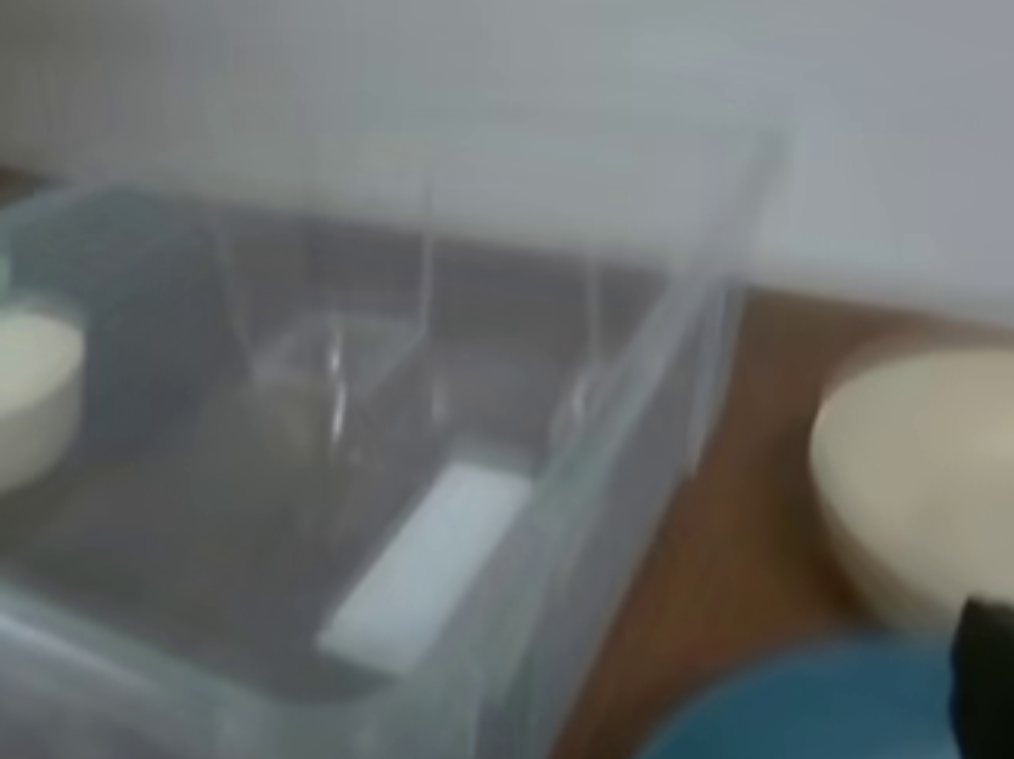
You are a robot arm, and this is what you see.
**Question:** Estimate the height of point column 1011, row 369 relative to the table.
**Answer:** roughly 3.1 centimeters

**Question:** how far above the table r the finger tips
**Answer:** roughly 18.9 centimeters

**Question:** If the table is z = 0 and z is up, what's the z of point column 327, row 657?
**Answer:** roughly 0.0 centimeters

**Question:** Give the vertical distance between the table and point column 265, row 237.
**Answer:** roughly 6.0 centimeters

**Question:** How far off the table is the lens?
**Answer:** roughly 26.1 centimeters

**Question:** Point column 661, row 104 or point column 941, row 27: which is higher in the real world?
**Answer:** point column 941, row 27

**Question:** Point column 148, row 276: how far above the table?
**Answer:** roughly 7.4 centimeters

